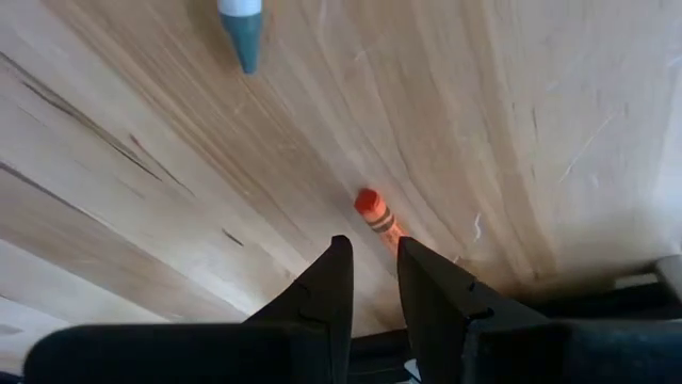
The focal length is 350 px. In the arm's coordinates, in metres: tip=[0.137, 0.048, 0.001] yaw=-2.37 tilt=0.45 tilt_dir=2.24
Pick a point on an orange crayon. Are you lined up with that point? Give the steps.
Orange crayon: pixel (375, 219)
Spot straight below the gripper: (380, 228)
Gap right in the image ~ -0.001 m
Gap up in the image ~ 0.006 m
Image right, in the arm's axes = (cos(yaw), sin(yaw)) = (cos(-2.37), sin(-2.37)) = (-0.717, -0.697)
Image up, in the arm's axes = (-sin(yaw), cos(yaw)) = (0.697, -0.717)
Move = gap right * image right + gap up * image up = -0.001 * (-0.717, -0.697) + 0.006 * (0.697, -0.717) = (0.005, -0.004) m
Goal = tip + move = (0.137, 0.048) + (0.005, -0.004) = (0.142, 0.044) m
Distance to move = sqrt(0.005**2 + (-0.004)**2) = 0.006 m
Lined up (within 0.02 m)? 0.006 < 0.02, so yes
